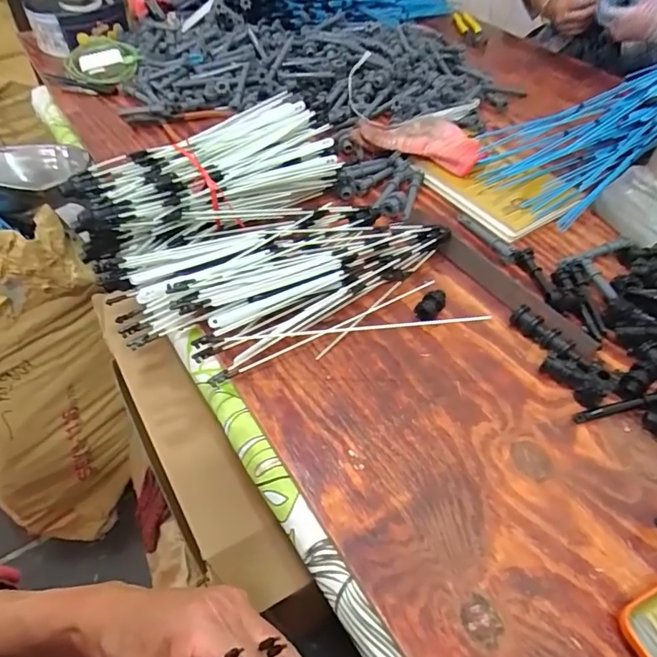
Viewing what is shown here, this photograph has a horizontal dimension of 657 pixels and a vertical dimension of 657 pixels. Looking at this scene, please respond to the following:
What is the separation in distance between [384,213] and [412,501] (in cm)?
37.6

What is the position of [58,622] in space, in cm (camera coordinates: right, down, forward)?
(-16.2, 17.7, 28.6)

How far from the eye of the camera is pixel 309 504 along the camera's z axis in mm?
392

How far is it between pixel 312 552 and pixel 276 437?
3.89 inches

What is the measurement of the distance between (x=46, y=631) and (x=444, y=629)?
0.255 m

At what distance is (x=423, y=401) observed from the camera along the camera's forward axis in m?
0.456

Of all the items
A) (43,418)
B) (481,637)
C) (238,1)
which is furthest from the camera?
(238,1)

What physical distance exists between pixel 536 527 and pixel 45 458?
0.888 m

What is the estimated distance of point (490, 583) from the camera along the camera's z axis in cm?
35.2

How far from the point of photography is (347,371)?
47.9cm

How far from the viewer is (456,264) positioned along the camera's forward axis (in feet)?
1.914

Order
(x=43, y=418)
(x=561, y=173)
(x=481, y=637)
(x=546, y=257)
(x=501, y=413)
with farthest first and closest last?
1. (x=43, y=418)
2. (x=561, y=173)
3. (x=546, y=257)
4. (x=501, y=413)
5. (x=481, y=637)

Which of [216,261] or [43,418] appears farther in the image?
[43,418]

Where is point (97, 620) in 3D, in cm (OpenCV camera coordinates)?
(-13.6, 17.3, 28.1)

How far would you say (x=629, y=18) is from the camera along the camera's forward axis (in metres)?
0.964

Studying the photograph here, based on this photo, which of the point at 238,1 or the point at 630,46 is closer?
the point at 238,1

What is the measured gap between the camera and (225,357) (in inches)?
19.21

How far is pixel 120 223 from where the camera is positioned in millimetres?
501

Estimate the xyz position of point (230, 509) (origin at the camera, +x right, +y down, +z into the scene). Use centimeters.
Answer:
(-10.6, 19.6, 52.1)

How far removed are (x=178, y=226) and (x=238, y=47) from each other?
543mm

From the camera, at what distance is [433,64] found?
892 mm

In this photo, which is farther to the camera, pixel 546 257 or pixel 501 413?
pixel 546 257

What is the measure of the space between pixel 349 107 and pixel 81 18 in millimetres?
638
